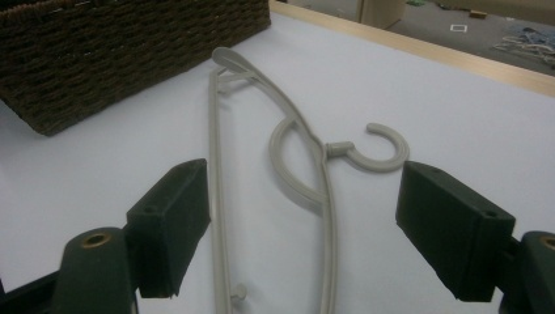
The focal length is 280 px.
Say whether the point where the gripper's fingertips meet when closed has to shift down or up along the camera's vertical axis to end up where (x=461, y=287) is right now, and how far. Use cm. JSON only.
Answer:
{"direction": "down", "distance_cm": 2.5}

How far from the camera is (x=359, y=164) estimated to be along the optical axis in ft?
0.85

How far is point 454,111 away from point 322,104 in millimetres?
142

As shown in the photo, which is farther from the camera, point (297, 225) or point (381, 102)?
point (381, 102)

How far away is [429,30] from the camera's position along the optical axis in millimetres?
1763

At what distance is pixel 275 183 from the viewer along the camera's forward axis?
0.25m

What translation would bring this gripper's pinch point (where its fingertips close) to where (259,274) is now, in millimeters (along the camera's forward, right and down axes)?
(87, -21, 73)

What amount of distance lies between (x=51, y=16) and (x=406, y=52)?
418 mm

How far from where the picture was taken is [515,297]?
0.06m

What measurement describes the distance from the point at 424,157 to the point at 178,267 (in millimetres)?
252

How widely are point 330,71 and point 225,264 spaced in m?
0.28

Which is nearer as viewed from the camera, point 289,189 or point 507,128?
point 289,189

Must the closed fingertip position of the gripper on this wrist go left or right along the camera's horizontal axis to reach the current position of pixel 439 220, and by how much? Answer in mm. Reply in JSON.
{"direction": "right", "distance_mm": 37}

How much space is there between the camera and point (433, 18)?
6.142 feet

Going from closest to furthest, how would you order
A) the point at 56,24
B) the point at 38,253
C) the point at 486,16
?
the point at 38,253 < the point at 56,24 < the point at 486,16

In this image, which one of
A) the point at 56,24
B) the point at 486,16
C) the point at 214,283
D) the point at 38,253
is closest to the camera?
the point at 214,283

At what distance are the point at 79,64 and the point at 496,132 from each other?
43.9 centimetres

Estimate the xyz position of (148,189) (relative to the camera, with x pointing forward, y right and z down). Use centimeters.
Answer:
(25.8, -11.6, 2.8)

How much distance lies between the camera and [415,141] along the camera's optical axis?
0.28m

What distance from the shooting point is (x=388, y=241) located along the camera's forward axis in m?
0.21

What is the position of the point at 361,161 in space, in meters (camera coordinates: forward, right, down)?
(0.257, 0.078, 0.003)

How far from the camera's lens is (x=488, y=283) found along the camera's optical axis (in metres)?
0.07

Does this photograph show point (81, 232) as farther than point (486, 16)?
No

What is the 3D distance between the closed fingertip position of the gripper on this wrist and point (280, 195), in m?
0.13

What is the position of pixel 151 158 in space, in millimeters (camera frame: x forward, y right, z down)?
(284, -125, 1)

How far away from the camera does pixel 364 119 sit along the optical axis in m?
0.30

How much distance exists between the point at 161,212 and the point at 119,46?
1.090 feet
